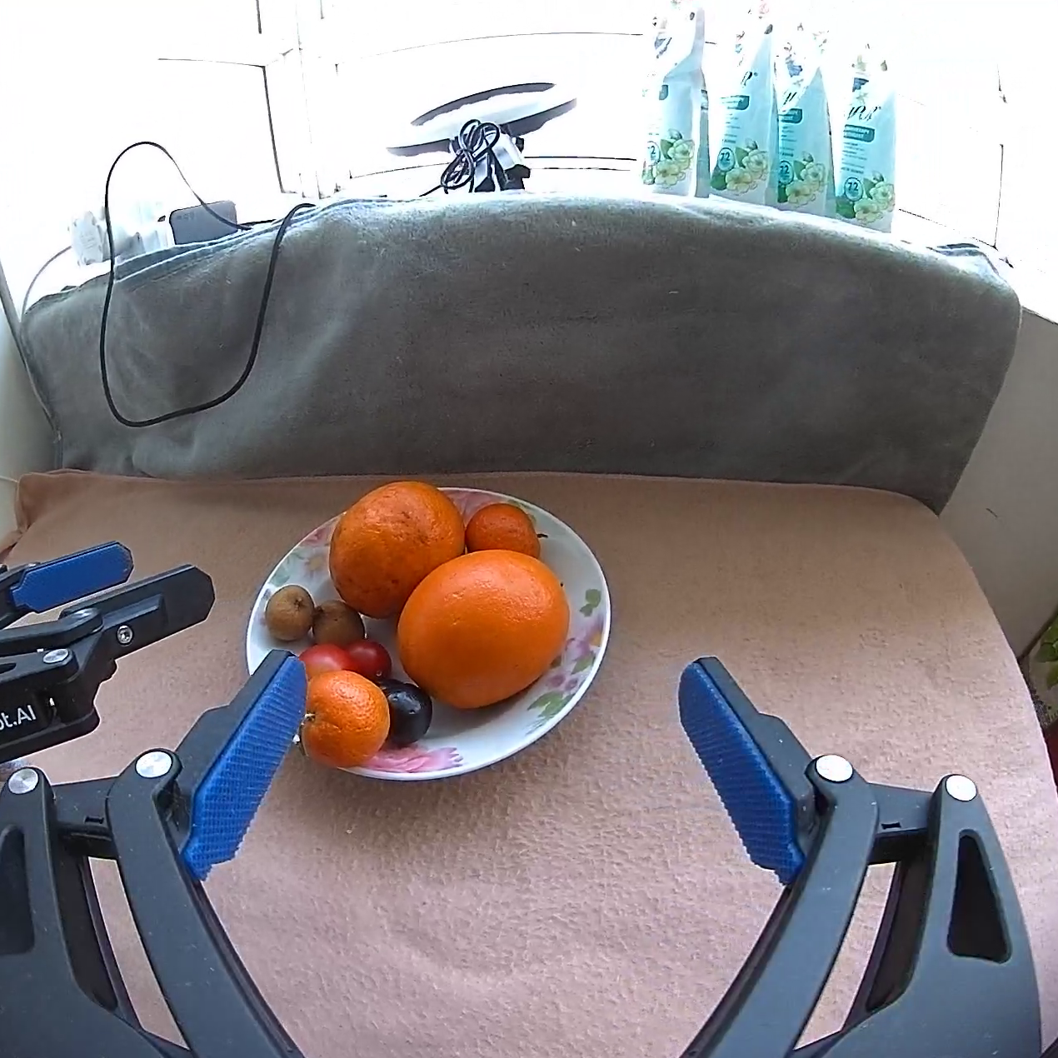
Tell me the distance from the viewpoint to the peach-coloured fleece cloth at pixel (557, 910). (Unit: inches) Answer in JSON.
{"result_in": 6.0}
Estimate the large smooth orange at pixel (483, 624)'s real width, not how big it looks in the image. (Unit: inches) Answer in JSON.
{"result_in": 2.9}
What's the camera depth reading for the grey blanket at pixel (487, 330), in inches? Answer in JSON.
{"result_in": 10.5}
